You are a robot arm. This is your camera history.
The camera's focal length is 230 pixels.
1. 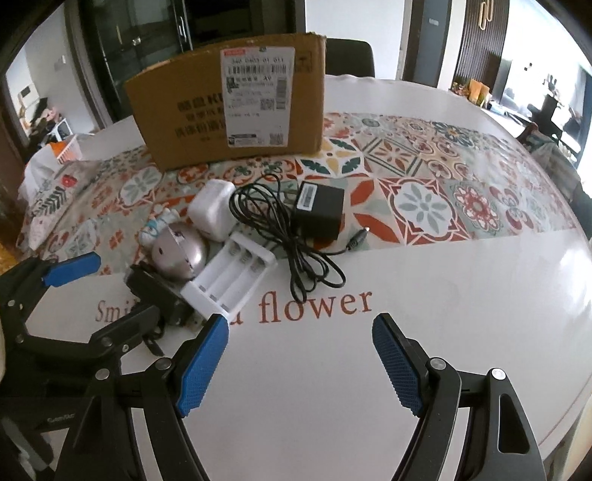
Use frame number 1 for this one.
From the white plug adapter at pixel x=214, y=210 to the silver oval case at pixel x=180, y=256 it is 1.8 in.
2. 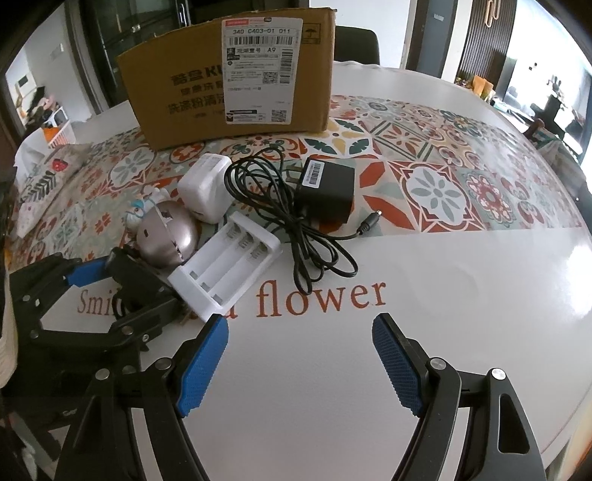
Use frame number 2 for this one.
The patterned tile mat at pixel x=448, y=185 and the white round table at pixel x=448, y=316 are 6.0 in apart.
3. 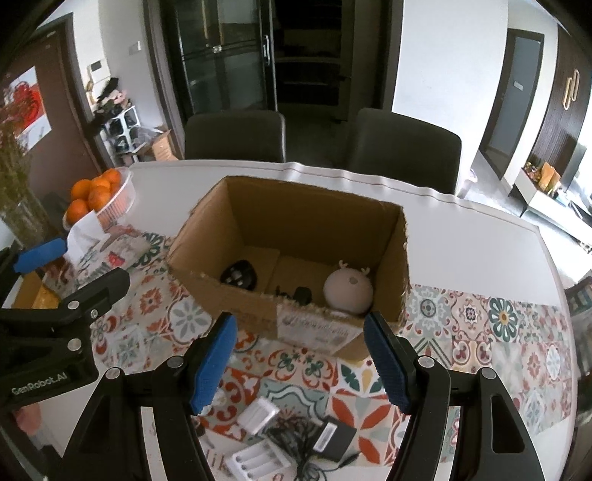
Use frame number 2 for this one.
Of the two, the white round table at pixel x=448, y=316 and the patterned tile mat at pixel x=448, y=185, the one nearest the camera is the white round table.
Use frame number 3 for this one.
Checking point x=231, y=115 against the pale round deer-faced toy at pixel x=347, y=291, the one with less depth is the pale round deer-faced toy at pixel x=347, y=291.
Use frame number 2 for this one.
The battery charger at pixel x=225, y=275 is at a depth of 6.0 in.
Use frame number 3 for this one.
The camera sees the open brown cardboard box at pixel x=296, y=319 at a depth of 7.9 in.
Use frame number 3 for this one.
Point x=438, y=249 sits 15.6 in from the camera.
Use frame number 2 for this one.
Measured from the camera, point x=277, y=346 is 5.3 in away.
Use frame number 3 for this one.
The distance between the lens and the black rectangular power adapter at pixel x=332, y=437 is 7.5 in.
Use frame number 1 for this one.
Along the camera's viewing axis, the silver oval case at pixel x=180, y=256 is 6.9 in out.
